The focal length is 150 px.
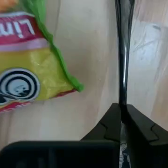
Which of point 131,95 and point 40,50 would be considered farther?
point 131,95

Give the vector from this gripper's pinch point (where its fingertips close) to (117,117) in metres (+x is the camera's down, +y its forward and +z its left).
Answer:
(-0.001, -0.027, 0.010)

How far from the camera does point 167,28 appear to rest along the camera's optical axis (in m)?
0.109

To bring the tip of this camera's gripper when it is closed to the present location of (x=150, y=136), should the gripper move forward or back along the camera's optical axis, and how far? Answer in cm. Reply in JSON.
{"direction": "back", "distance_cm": 4.7}

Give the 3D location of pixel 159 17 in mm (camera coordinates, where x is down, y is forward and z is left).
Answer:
(-51, 109, -58)

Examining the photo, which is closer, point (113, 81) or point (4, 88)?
point (4, 88)

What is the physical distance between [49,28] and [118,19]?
0.170 ft

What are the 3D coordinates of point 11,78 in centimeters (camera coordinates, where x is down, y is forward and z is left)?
(-0.3, 9.5, 4.1)

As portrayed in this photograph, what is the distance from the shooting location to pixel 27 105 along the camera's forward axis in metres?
0.128

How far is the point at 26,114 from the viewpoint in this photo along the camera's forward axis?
0.130 metres

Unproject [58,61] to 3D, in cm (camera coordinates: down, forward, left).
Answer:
(-1.4, 10.2, 1.6)

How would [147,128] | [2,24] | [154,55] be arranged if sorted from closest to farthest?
[147,128] < [2,24] < [154,55]

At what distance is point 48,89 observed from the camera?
10.4 cm

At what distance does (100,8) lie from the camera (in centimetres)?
11.2

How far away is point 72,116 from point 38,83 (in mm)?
42

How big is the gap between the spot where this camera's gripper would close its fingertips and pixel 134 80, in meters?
0.027

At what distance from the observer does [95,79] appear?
120mm

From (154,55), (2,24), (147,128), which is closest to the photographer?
(147,128)

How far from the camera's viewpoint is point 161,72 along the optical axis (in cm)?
11.4

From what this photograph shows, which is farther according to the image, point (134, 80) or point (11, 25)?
point (134, 80)

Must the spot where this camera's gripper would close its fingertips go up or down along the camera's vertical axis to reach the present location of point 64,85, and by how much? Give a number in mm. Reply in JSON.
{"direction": "up", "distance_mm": 18}

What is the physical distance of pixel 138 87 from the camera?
118 mm

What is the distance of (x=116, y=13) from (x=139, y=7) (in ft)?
0.061

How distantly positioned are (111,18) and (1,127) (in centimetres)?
12.2

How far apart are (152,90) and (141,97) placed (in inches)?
0.42

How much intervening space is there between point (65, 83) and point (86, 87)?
0.023 meters

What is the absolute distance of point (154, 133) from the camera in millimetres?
60
